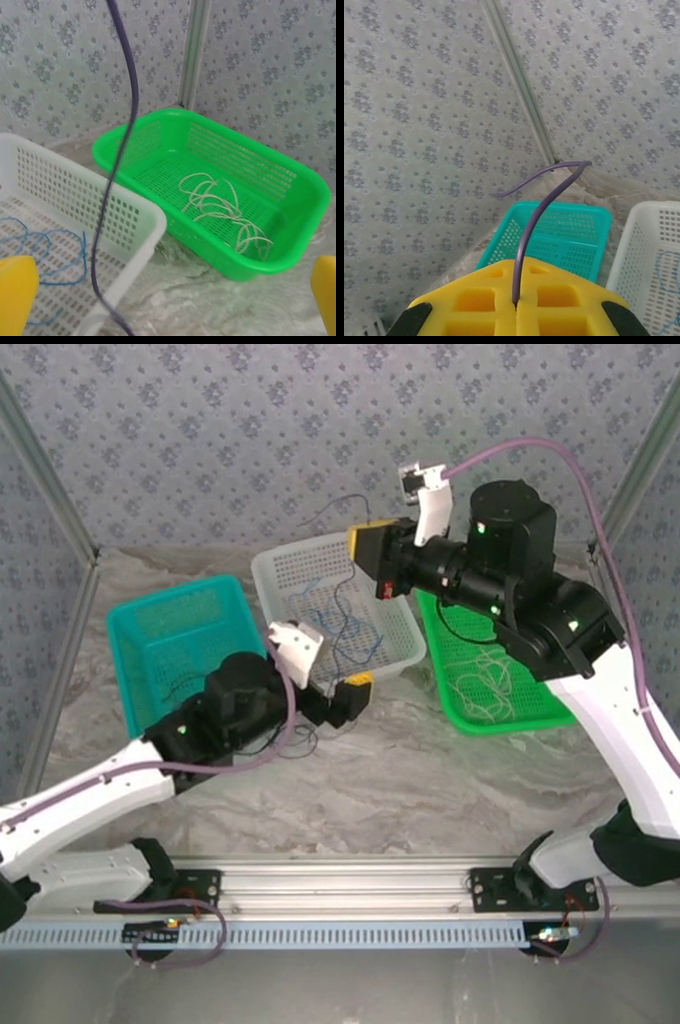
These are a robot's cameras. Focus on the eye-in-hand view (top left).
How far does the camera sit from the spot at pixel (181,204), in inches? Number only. 20
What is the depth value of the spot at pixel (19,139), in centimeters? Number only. 46
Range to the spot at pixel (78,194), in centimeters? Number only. 43
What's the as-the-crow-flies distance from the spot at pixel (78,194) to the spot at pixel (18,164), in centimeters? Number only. 13
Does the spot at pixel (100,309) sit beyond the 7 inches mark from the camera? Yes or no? Yes
